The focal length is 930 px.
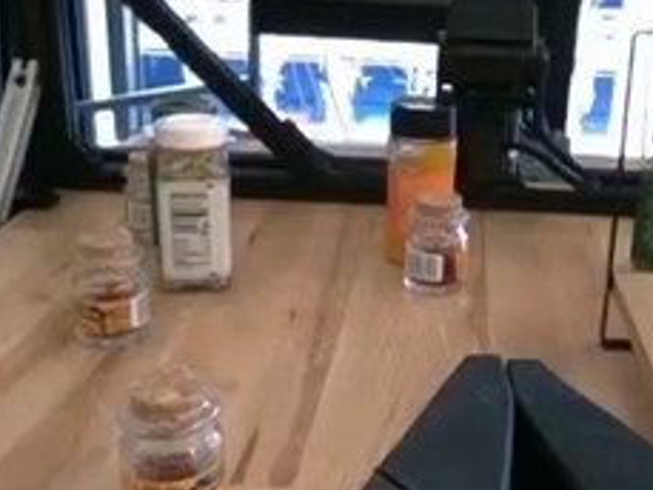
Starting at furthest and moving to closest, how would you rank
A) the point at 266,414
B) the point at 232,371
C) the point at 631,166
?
the point at 631,166
the point at 232,371
the point at 266,414

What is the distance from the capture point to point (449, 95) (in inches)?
28.53

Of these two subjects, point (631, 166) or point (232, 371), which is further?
point (631, 166)

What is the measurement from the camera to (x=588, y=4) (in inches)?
41.10

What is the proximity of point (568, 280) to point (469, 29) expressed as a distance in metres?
0.21

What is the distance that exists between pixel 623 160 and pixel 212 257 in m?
0.40

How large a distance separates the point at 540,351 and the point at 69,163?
0.45 m

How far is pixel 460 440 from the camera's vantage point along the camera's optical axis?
0.266 feet

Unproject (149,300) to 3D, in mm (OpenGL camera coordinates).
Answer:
(-102, -33, -560)

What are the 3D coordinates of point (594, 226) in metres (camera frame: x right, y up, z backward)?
(0.215, 0.015, -0.722)

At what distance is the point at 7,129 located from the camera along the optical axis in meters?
0.75

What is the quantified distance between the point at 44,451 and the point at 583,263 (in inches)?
15.03

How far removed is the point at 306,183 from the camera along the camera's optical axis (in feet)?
2.57

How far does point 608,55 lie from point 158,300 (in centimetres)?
70.6

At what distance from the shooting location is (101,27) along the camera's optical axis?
801 mm

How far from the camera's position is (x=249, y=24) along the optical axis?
3.711ft

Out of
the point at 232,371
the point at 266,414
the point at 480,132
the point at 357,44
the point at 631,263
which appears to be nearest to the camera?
the point at 266,414

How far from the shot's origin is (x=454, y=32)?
0.70 metres

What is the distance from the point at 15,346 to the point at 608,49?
0.80 metres

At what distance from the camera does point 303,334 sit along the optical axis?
0.55 meters

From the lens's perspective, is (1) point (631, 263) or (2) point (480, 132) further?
(2) point (480, 132)

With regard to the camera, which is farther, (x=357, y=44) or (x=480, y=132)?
(x=357, y=44)

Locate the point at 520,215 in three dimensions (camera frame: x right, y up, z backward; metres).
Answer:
(0.160, 0.025, -0.743)
